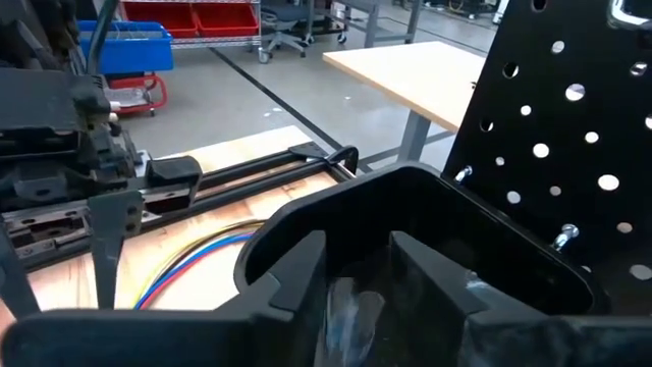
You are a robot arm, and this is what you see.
pixel x=223, y=147 camera distance = 66.0 centimeters
camera depth of the small black bin @ x=509, y=254 = 14.2 centimeters
camera range to pixel x=93, y=233 = 19.0 centimeters
